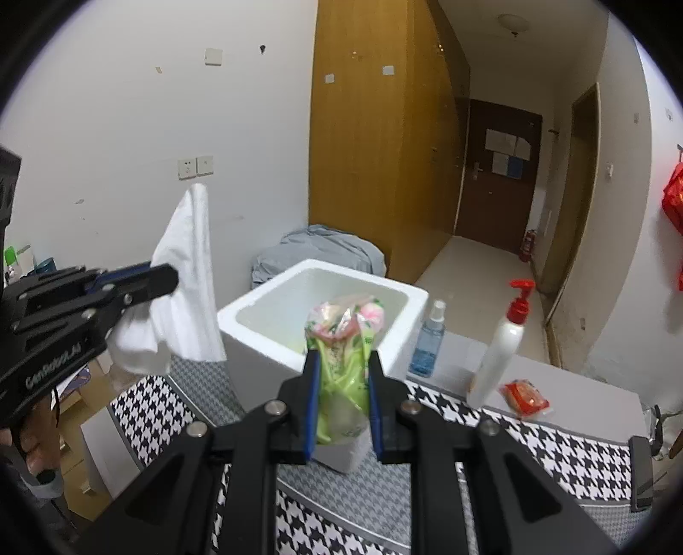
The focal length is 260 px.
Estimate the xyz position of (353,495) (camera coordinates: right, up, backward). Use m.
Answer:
(0.012, -0.226, -0.223)

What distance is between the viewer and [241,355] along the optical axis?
8.49 inches

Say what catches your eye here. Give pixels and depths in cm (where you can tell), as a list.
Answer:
- houndstooth-covered counter (567, 452)
- clear blue spray bottle (428, 341)
- wooden wardrobe (376, 141): 118.9 cm
- red snack packet (526, 398): 30.0 cm

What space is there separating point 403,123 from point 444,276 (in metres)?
1.597

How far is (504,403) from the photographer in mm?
324

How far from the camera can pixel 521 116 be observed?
2.228 meters

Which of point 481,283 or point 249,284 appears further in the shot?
point 481,283

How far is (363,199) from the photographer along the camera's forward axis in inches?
54.46

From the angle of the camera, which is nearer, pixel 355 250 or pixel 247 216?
pixel 247 216

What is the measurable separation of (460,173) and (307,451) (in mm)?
3568

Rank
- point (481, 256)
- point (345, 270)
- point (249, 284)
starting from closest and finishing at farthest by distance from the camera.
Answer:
1. point (345, 270)
2. point (249, 284)
3. point (481, 256)

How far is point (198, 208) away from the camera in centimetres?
14.4

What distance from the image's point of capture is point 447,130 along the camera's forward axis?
1840 millimetres

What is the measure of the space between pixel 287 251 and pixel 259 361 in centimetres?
123.2

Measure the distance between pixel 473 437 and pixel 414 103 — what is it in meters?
1.523

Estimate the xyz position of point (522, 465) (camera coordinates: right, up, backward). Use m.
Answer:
(0.050, -0.049, -0.047)

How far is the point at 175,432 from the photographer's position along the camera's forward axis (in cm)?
26.2

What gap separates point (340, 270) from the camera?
33.5 cm
